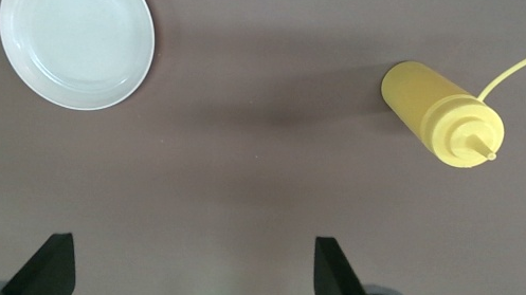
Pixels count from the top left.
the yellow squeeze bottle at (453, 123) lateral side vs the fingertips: right
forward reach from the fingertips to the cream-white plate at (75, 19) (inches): 14.8
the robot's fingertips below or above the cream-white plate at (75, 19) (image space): below
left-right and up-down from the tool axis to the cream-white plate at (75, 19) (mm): left 176, up 118
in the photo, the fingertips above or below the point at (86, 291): above
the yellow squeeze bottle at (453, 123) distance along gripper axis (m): 0.202
